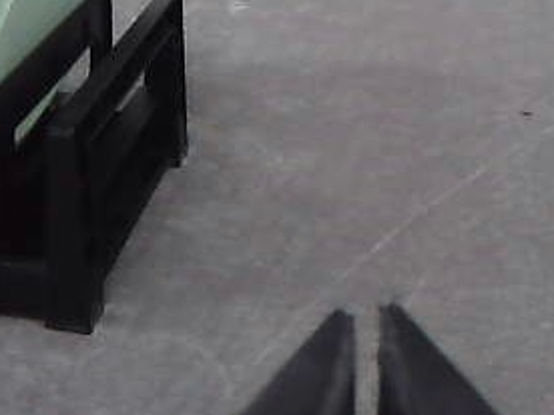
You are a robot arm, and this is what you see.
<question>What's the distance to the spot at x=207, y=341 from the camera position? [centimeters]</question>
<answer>31.2 centimeters</answer>
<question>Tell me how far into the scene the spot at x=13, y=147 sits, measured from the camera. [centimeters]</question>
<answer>30.0 centimeters</answer>
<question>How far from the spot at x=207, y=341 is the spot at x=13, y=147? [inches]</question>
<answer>3.5 inches</answer>
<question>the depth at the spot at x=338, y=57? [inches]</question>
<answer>19.4 inches</answer>
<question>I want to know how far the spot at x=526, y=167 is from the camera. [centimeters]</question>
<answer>40.6 centimeters</answer>
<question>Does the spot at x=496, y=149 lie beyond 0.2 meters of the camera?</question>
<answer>Yes</answer>
